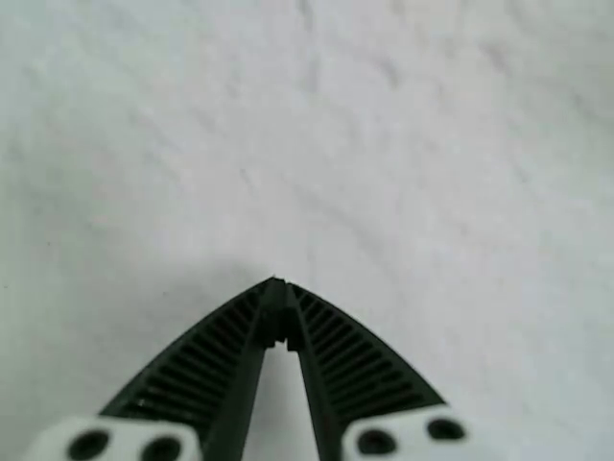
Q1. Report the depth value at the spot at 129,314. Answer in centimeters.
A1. Around 14.2 centimetres

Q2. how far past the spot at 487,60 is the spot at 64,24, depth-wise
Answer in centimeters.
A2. Around 2.1 centimetres

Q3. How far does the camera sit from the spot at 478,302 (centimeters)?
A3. Around 13.0 centimetres

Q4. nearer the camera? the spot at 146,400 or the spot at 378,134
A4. The spot at 146,400

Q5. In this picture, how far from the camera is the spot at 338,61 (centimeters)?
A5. Around 14.7 centimetres

